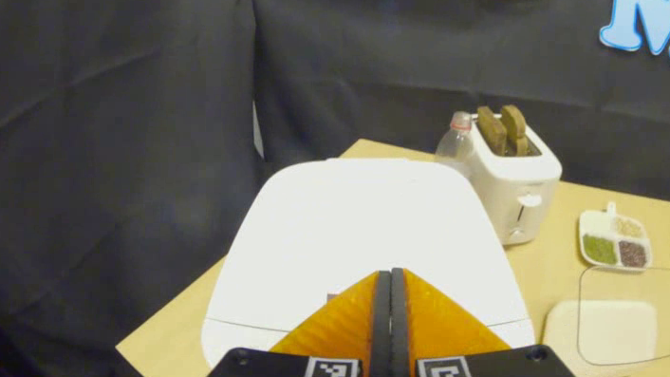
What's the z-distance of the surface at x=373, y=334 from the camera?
About 10.3 centimeters.
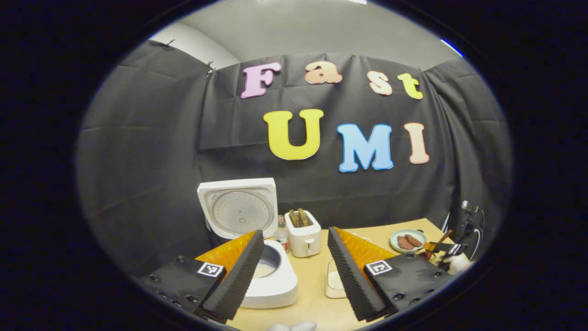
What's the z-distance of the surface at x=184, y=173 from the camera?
About 79.5 centimeters.
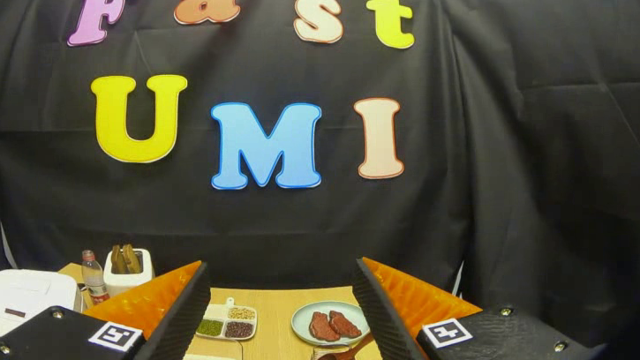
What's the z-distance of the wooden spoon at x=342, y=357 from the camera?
About 41.0 centimeters.
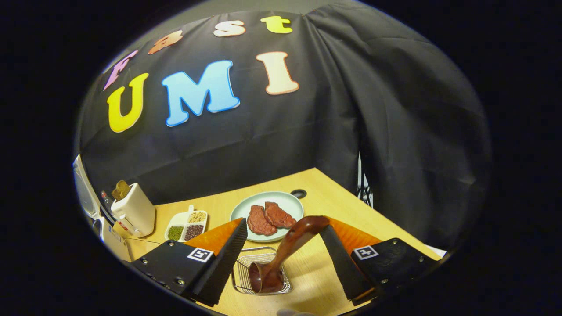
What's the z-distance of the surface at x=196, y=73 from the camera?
About 43.9 centimeters.
